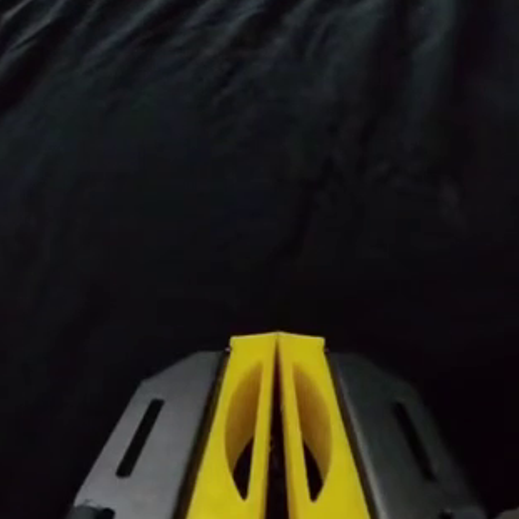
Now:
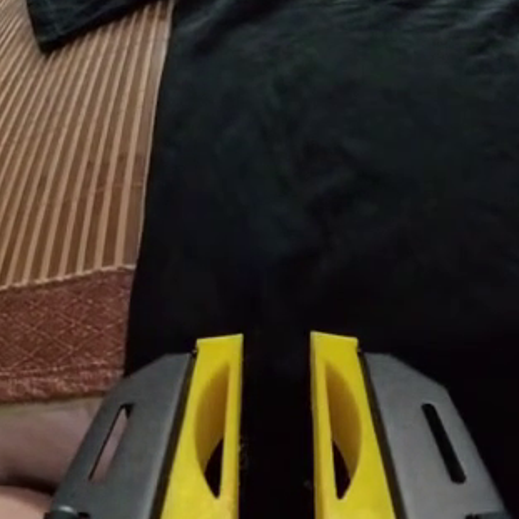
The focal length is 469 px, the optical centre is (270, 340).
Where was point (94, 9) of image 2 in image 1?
out of view
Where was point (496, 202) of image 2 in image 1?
[222, 299]
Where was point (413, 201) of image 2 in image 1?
[137, 321]
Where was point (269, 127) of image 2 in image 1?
[13, 259]
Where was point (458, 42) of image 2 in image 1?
[201, 76]
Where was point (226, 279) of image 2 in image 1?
out of view
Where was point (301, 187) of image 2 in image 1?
[39, 330]
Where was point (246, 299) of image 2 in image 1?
[7, 466]
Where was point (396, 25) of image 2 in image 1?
[138, 75]
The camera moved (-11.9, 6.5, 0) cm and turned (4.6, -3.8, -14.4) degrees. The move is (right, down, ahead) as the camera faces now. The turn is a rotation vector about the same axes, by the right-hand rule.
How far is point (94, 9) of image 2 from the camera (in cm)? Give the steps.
Same point in image 1: out of view, so can't triangulate
Depth ≈ 38.5 cm
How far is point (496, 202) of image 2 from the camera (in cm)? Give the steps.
Same point in image 1: (222, 299)
Lens distortion: too large to triangulate
Depth ≈ 21.7 cm
